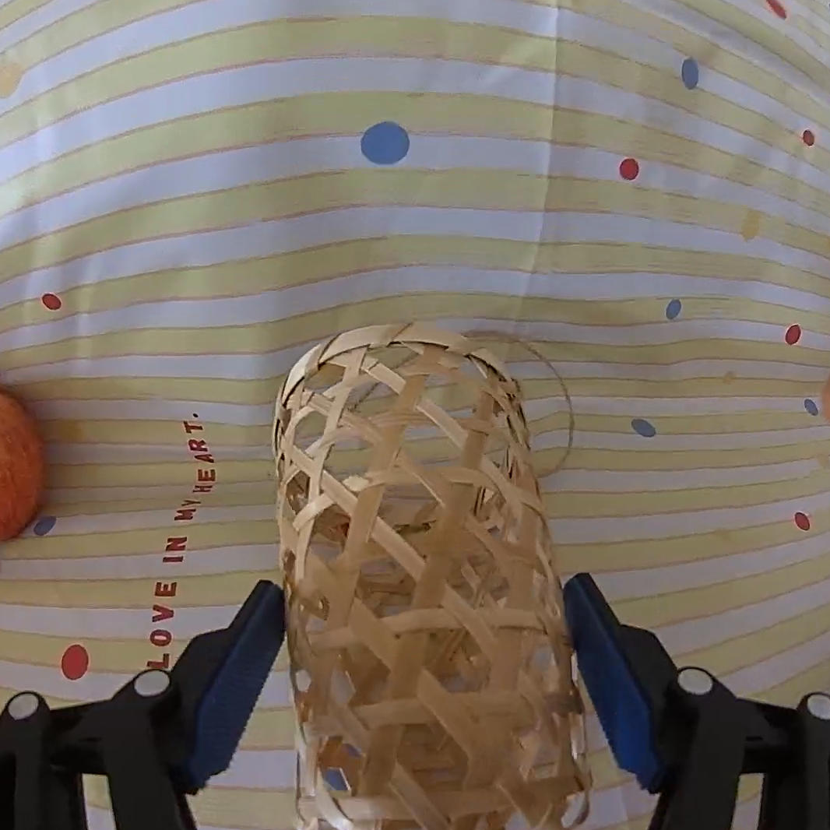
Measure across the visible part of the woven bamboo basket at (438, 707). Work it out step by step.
Real size ≈ 6.3 cm
Opposite edges: (288, 604), (559, 586)
Apparent size = √((559 - 288)² + (604 - 586)²) = 272 px
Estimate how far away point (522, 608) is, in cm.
9.6
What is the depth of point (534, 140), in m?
0.134
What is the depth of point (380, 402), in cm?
13.3
